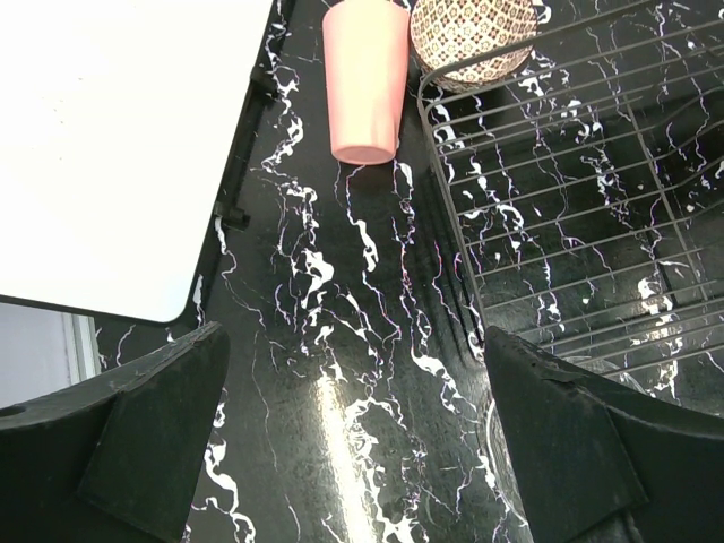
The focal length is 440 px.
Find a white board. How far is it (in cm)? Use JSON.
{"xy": [121, 91], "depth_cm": 35.6}
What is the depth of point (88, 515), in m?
0.073
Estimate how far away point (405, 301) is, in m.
0.426
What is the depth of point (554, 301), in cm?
41.5
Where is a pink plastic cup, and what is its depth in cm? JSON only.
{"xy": [363, 31], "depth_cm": 38.6}
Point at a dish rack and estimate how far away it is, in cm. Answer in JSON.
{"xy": [579, 166], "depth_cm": 43.4}
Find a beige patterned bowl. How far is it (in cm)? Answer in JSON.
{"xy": [450, 31], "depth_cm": 44.6}
